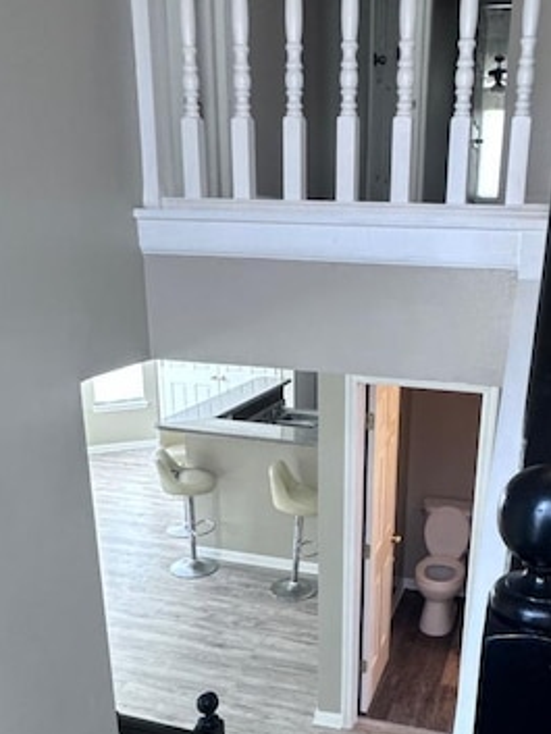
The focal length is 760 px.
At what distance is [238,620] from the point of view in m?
5.05

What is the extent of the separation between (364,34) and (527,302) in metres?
2.78

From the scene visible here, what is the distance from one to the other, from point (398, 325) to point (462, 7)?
0.68 m

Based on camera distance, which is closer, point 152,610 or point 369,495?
point 369,495

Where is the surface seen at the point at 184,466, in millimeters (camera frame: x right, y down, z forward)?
(-631, 769, 5671)

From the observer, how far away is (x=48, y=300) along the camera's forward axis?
1624mm

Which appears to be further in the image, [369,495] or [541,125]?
[369,495]

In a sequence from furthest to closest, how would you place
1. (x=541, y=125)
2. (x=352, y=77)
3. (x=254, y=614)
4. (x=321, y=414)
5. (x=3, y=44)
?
1. (x=254, y=614)
2. (x=321, y=414)
3. (x=541, y=125)
4. (x=352, y=77)
5. (x=3, y=44)

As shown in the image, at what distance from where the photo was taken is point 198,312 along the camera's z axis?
1.98 m

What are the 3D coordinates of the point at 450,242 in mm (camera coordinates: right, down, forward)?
(406, -271, 1738)

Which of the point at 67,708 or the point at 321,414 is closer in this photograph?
the point at 67,708

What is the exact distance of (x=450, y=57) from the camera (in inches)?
252

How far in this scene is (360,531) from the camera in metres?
3.89

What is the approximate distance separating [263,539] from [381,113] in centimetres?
307

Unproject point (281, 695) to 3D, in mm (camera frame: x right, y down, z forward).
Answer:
(50, 1938, 4272)

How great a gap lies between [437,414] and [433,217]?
3.89 m

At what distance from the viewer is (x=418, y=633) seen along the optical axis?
5009 mm

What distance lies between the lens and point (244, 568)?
5.76 meters

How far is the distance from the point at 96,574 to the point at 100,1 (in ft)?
4.01

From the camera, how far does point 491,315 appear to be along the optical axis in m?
1.73

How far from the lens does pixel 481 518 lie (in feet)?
3.79

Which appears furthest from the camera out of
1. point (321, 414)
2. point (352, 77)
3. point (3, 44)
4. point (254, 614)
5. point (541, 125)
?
point (254, 614)

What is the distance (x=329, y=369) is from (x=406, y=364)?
0.20 meters
